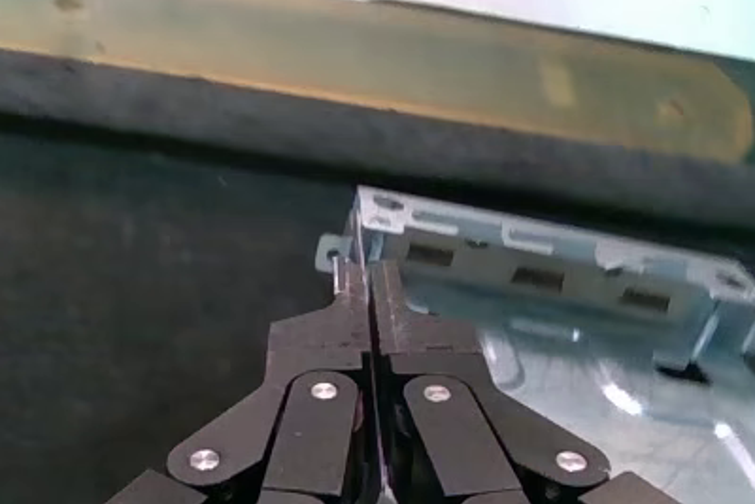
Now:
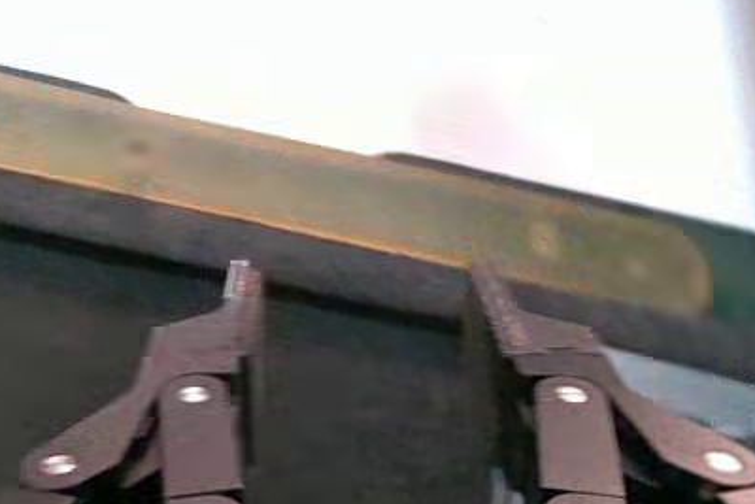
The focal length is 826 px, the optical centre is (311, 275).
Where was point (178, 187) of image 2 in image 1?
[118, 45]
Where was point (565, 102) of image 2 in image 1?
out of view
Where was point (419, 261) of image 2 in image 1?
[412, 116]
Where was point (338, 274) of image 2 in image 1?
[316, 136]
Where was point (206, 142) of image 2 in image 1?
out of view
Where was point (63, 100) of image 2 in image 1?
out of view
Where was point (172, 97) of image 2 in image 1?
out of view
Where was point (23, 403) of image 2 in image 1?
out of view
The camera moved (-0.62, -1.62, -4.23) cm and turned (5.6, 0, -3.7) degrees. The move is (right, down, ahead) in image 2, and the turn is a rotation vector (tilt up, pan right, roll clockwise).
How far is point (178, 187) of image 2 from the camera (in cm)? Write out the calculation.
Same point in image 1: (118, 45)
Lens distortion: small
With the camera's turn undone = (118, 45) rotated by (-5.6, 0, 3.7) degrees = (135, 118)
Disparity in y = 118 − 187 = -69 px
Pixels from centre = 118 − 275 = -157 px
Depth = (focal length × move down − pixels from centre × move ahead) ÷ disparity = (826 × (-1.62) − (-157) × (-4.23)) ÷ (-69) = (-1338.12 − 664.11) ÷ (-69) = -2002.23 ÷ (-69) = 29.0 cm
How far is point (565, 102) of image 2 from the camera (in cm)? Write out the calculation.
Same point in image 1: out of view, so can't triangulate
Depth ≈ 37.9 cm
